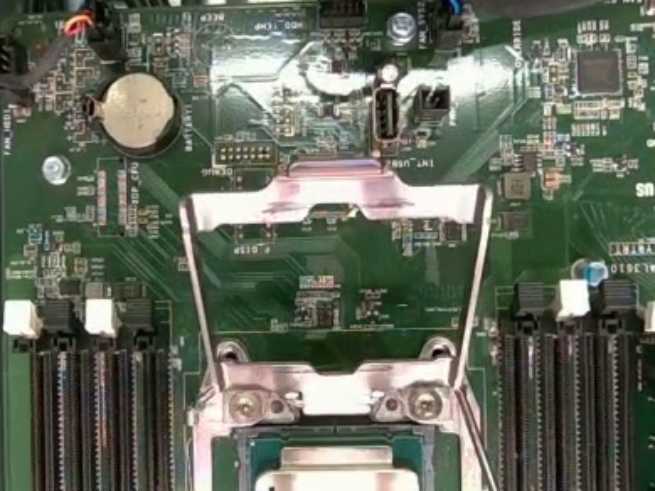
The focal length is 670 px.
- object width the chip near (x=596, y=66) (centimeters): 1.2
